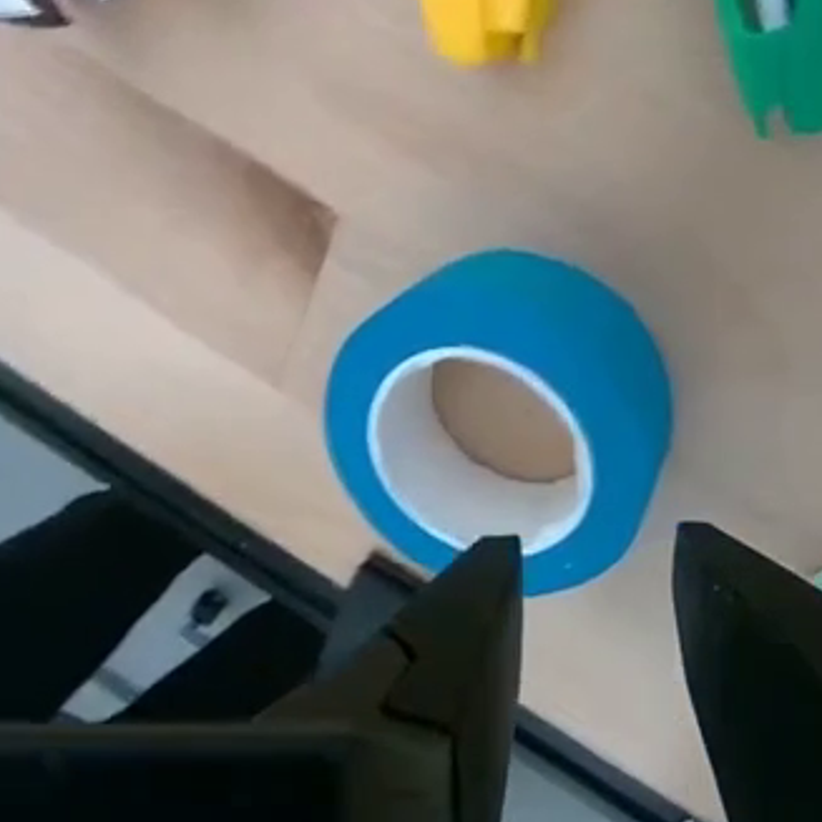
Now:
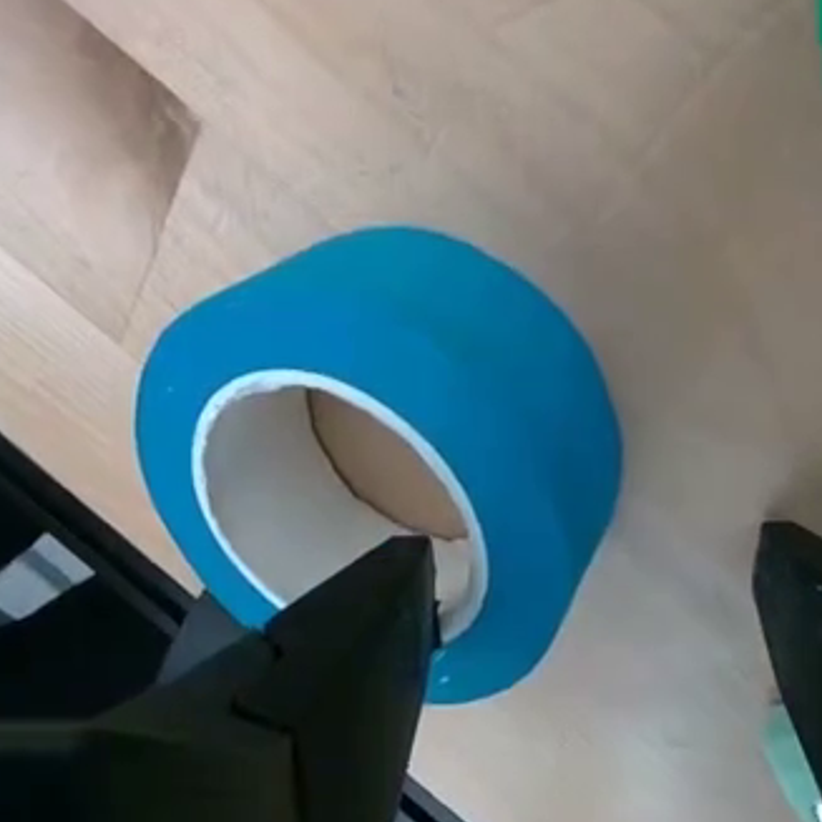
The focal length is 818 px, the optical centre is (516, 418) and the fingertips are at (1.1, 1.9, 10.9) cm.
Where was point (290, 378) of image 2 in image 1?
[439, 354]
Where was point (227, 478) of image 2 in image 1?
[393, 447]
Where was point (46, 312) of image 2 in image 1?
[225, 369]
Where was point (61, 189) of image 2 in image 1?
[232, 281]
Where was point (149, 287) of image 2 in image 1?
[299, 340]
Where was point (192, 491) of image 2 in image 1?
[369, 458]
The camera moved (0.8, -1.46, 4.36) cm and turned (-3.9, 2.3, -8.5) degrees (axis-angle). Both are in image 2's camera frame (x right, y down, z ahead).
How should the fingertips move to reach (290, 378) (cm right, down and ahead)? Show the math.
Match in image 1: (439, 354)
Lens distortion: small
Without the rotation = (439, 354) rotated by (3.9, -2.3, 8.5) degrees = (420, 284)
Disparity in x = 420 − 290 = 130 px
Pixels from centre = 420 − 516 = -96 px
Depth = (focal length × move right − pixels from centre × move ahead) ÷ disparity = (818 × 0.8 − (-96) × 4.36) ÷ 130 = (654.4 − (-418.56)) ÷ 130 = 1072.96 ÷ 130 = 8.3 cm
Right of the camera = (x − centre x) × depth ÷ focal length = (290 − 516) × 8.3 ÷ 818 = -2.3 cm
Down from the camera = (y − centre y) × depth ÷ focal length = (378 − 418) × 8.3 ÷ 818 = -0.4 cm
From the fingertips = (right, down, depth) − fingertips = (-2.3, -0.4, 8.3) − (1.1, 1.9, 10.9) = (-3.4, -2.3, -2.6) cm
Is that point where the fingertips would close? no
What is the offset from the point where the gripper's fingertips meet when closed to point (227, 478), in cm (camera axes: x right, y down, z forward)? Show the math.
Match in image 1: (393, 447)
Lens distortion: small
Without the rotation = (393, 447) rotated by (3.9, -2.3, 8.5) degrees = (360, 370)
Disparity in x = 360 − 227 = 133 px
Pixels from centre = 360 − 516 = -156 px
Depth = (focal length × move right − pixels from centre × move ahead) ÷ disparity = (818 × 0.8 − (-156) × 4.36) ÷ 133 = (654.4 − (-680.16)) ÷ 133 = 1334.56 ÷ 133 = 10.0 cm
Right of the camera = (x − centre x) × depth ÷ focal length = (227 − 516) × 10.0 ÷ 818 = -3.5 cm
Down from the camera = (y − centre y) × depth ÷ focal length = (478 − 418) × 10.0 ÷ 818 = 0.7 cm
From the fingertips = (right, down, depth) − fingertips = (-3.5, 0.7, 10.0) − (1.1, 1.9, 10.9) = (-4.6, -1.2, -0.9) cm
Is that point where the fingertips would close? maybe
